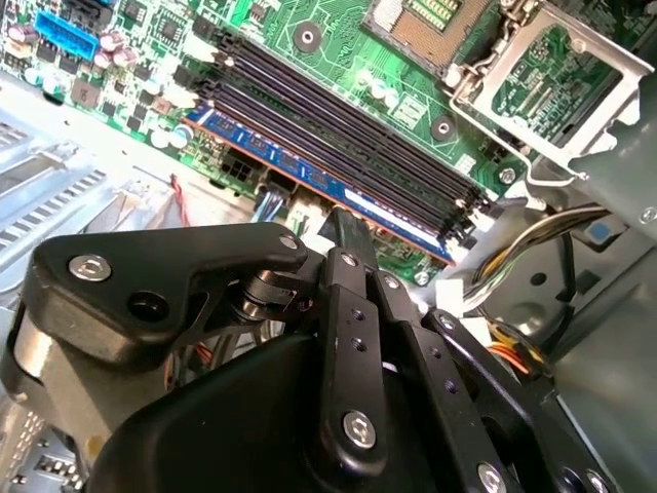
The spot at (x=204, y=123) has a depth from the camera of 16 centimeters.
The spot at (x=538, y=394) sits 20 centimeters from the camera.
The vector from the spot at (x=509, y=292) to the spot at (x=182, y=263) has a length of 23 centimeters.
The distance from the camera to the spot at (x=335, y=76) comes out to 18 centimeters.
